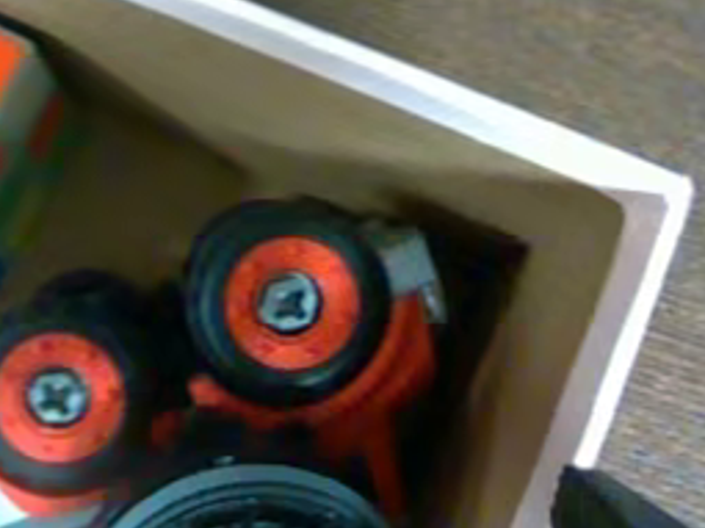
How far into the scene is the spot at pixel x=504, y=178, counting from the camera in millimeters?
Maybe 137mm.
How far is the spot at pixel x=504, y=178 away from the spot at pixel x=504, y=70 in millimeters?
About 103mm.
What's the as-the-crow-flies distance from the spot at pixel x=355, y=258 to the spot at pixel x=344, y=352 in millimeters?
About 16mm, straight-line.
Depth estimate for the spot at pixel x=100, y=416, please. Answer in millimeters.
The camera is 150mm from the spot at pixel x=100, y=416.
How far is the spot at pixel x=662, y=131 from me, looking through this camera in millimeters?
It's about 235mm away.
